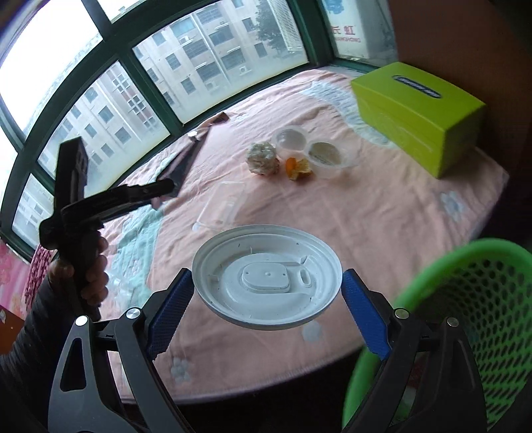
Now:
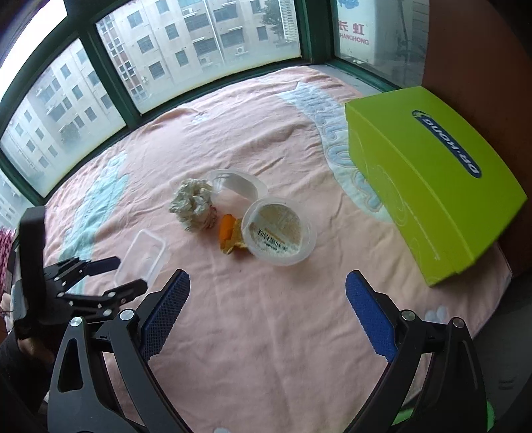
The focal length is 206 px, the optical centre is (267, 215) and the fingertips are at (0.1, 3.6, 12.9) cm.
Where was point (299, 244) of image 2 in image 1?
[341, 163]
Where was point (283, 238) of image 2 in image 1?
[330, 161]
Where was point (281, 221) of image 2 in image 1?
[327, 153]
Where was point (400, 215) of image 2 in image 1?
[401, 139]
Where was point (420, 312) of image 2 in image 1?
[436, 193]
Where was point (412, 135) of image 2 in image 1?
[395, 89]
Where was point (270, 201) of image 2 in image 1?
[317, 141]
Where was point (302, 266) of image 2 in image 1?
[347, 178]
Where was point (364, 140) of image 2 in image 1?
[368, 101]
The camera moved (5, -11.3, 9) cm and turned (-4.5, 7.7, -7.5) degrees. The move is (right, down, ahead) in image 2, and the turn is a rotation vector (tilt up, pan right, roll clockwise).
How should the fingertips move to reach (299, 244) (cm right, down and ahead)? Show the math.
In image 1: (341, 163)
Lens distortion: small
With the camera's turn undone = (341, 163) rotated by (4.5, -7.7, 7.5) degrees = (319, 156)
Parallax in y = 156 - 244 = -88 px
Pixels from centre = 156 - 215 = -59 px
Depth = (focal length * move down - pixels from centre * move ahead) / parallax = (206 * (-11.3) - (-59) * 9) / (-88) = (-2327.8 - (-531)) / (-88) = -1796.8 / (-88) = 20.4 cm
Right of the camera = (x - centre x) * depth / focal length = (299 - 267) * 20.4 / 206 = 3.2 cm
Down from the camera = (y - centre y) * depth / focal length = (244 - 215) * 20.4 / 206 = 2.9 cm
Offset = (right, down, depth) - fingertips = (3.2, 2.9, 20.4) - (0.1, 3.6, 12.9) = (3.1, -0.7, 7.5) cm
Between the fingers? no
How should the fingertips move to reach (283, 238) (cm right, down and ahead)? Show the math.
In image 1: (330, 161)
Lens distortion: small
With the camera's turn undone = (330, 161) rotated by (4.5, -7.7, 7.5) degrees = (309, 152)
Parallax in y = 152 - 238 = -86 px
Pixels from centre = 152 - 215 = -63 px
Depth = (focal length * move down - pixels from centre * move ahead) / parallax = (206 * (-11.3) - (-63) * 9) / (-86) = (-2327.8 - (-567)) / (-86) = -1760.8 / (-86) = 20.5 cm
Right of the camera = (x - centre x) * depth / focal length = (283 - 267) * 20.5 / 206 = 1.6 cm
Down from the camera = (y - centre y) * depth / focal length = (238 - 215) * 20.5 / 206 = 2.3 cm
Offset = (right, down, depth) - fingertips = (1.6, 2.3, 20.5) - (0.1, 3.6, 12.9) = (1.5, -1.3, 7.6) cm
Between the fingers? no
